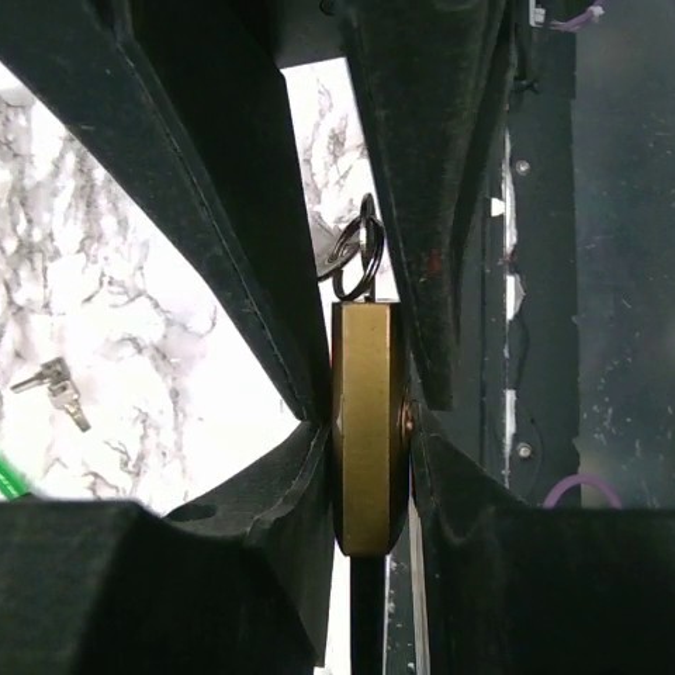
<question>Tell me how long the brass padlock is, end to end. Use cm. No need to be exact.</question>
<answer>approx. 4 centimeters</answer>
